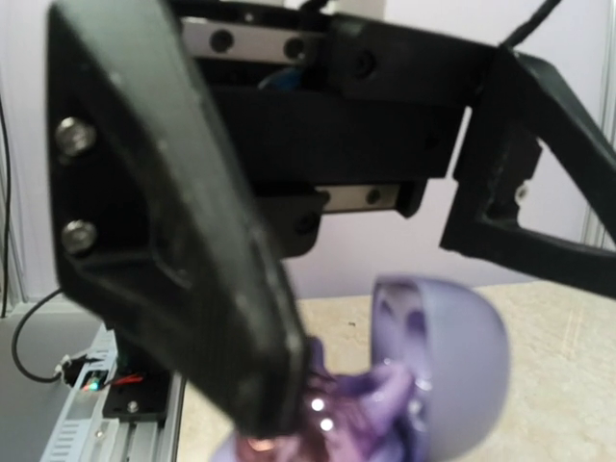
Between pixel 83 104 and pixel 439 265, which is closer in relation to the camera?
pixel 83 104

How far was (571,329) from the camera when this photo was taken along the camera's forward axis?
0.655 m

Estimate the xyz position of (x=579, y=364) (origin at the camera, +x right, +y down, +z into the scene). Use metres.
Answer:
(0.356, 0.171, 0.571)

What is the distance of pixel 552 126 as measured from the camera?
12.0cm

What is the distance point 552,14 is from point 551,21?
0.039 ft

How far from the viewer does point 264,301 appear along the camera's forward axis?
0.165 feet

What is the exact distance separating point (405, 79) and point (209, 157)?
0.080 metres

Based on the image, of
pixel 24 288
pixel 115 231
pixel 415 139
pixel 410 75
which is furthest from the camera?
pixel 24 288

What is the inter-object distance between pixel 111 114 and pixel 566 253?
11.2 centimetres

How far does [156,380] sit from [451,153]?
1.590ft

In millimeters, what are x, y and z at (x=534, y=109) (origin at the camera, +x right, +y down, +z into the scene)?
(63, -33, 124)

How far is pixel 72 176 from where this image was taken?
0.087 m

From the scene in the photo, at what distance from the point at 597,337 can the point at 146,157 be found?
73.9cm

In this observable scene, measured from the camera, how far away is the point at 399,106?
0.444ft

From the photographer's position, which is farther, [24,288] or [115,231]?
[24,288]

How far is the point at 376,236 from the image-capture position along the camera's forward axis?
2.614ft

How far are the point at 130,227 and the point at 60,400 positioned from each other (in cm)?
51.0

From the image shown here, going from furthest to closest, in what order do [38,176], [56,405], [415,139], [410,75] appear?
[38,176] → [56,405] → [415,139] → [410,75]

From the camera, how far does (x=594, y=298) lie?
2.462ft

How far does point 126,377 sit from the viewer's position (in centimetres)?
54.0

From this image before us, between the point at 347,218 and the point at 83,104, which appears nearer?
the point at 83,104

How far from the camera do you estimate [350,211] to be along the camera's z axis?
6.28 inches

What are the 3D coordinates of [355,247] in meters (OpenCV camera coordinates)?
(0.086, 0.027, 0.798)
